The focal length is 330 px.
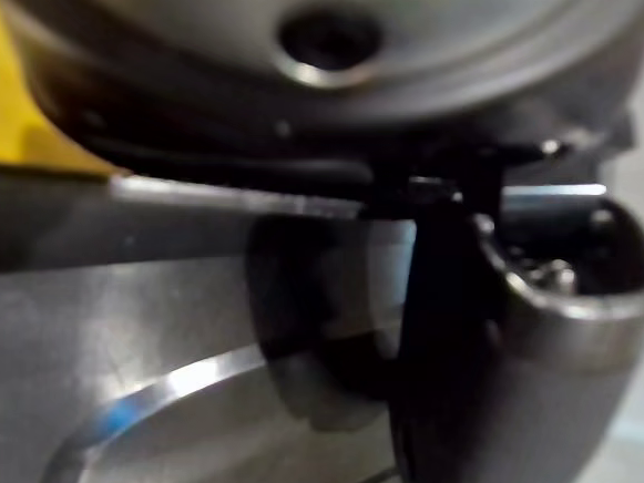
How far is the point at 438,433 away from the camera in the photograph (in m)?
0.062

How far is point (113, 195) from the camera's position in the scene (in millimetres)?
68

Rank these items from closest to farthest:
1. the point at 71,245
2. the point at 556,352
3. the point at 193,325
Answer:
the point at 556,352
the point at 71,245
the point at 193,325

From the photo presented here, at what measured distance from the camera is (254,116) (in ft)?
0.166

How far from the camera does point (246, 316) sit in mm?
93

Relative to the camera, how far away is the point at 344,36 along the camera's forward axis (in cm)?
4.5

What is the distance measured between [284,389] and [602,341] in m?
0.084

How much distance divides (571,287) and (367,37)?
0.136 feet

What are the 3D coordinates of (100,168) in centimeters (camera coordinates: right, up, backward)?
(-4.5, 1.5, -7.0)

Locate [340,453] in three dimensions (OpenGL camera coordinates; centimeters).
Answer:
(0.6, -6.8, -10.3)

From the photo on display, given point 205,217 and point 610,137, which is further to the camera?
point 205,217

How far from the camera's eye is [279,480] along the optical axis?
96mm

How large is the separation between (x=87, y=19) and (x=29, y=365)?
0.059m

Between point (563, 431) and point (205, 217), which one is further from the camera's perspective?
point (205, 217)

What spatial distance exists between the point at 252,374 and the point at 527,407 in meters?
0.070

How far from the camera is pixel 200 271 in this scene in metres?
0.083

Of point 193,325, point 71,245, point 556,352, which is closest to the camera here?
point 556,352

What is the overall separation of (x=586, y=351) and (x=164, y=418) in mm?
83

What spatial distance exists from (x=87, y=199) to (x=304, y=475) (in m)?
0.096

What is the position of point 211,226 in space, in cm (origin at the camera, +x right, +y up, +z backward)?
(-2.8, 0.4, -8.4)

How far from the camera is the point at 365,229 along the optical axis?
0.340 feet

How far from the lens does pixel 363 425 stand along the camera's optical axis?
0.346 ft
